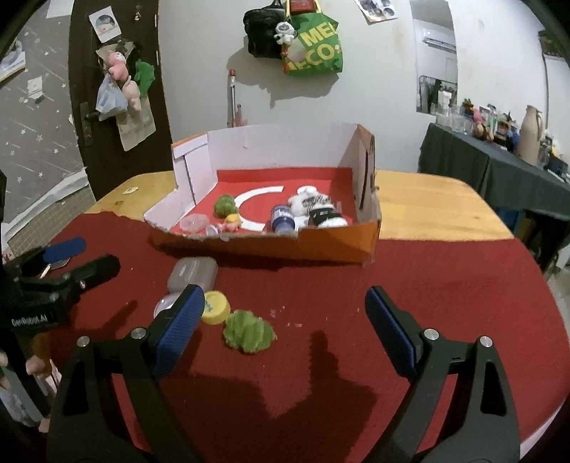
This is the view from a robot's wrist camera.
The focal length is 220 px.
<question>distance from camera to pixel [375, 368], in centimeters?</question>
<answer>11.9cm</answer>
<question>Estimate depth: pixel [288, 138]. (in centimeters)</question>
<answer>35.5cm</answer>
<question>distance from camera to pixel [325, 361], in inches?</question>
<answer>5.2in</answer>
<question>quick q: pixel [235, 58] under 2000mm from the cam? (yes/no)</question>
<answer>yes</answer>
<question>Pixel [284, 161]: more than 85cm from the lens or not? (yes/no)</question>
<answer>no</answer>
